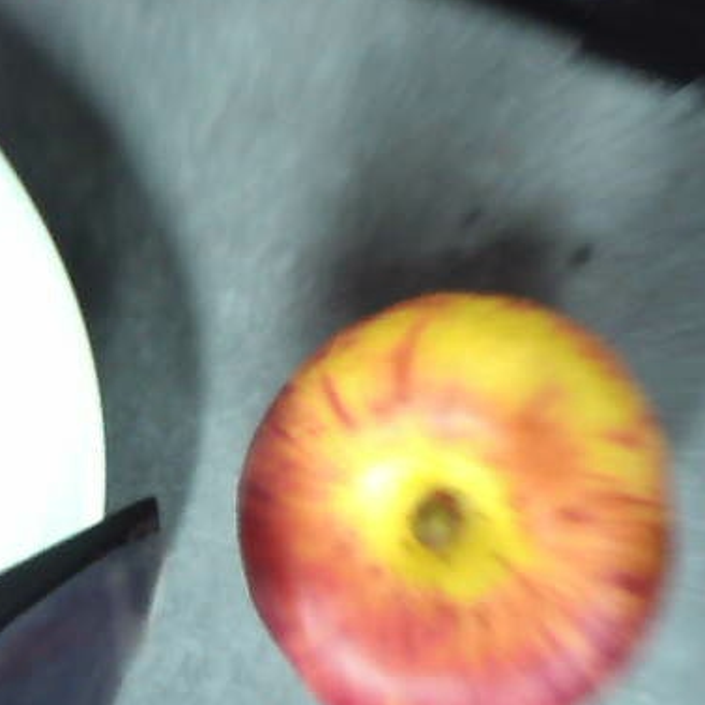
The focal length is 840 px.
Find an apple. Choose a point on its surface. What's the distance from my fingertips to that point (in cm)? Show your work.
Where the fingertips would meet: at (449, 522), depth ≈ 13.4 cm
Apple: at (459, 507), depth ≈ 12.3 cm
Ahead = object depth - fingertip depth = 12.3 - 13.4 = -1.1 cm
Right of the fingertips ≈ 0.1 cm
Down from the fingertips ≈ -0.4 cm
Total distance = √(ahead² + right² + down²) = √((-1.1)² + 0.1² + (-0.4)²) = 1.2 cm
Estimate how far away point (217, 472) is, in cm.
18.5
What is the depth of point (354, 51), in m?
0.179
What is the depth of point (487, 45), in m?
0.179
